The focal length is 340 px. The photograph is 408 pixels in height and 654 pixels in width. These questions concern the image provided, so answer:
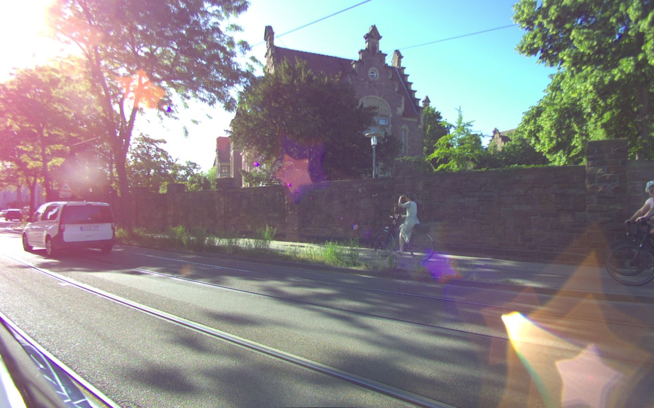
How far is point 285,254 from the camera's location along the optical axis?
33.0 ft

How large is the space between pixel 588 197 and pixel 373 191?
5.56 meters

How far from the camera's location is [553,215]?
8.13 meters

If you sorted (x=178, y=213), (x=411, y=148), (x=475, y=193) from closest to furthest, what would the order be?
(x=475, y=193), (x=178, y=213), (x=411, y=148)

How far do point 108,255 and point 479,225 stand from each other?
12.0m

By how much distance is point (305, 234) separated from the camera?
1311 cm

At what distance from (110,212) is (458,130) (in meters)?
40.7

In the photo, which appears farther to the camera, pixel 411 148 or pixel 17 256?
pixel 411 148

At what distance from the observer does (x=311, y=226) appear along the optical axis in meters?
12.9

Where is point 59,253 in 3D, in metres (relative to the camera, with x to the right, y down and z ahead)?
(-8.03, 1.51, 10.39)

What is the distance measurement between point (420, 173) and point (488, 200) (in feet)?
6.94

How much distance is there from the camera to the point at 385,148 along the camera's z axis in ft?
63.9

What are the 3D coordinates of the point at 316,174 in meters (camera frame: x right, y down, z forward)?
(-0.30, -1.62, 20.01)

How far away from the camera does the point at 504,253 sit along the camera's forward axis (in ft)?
28.6

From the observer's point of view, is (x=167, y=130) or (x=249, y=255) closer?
(x=249, y=255)

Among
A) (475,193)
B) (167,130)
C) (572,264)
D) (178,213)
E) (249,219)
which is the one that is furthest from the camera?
(167,130)

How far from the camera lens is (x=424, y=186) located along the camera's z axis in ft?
33.3

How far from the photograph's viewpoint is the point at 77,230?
10.2 m

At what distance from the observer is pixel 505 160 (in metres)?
69.7

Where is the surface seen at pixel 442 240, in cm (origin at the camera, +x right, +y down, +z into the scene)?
(347, 104, 977)

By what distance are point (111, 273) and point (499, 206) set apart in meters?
10.0

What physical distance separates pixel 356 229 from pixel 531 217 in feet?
17.0

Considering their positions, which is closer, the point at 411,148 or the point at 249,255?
the point at 249,255
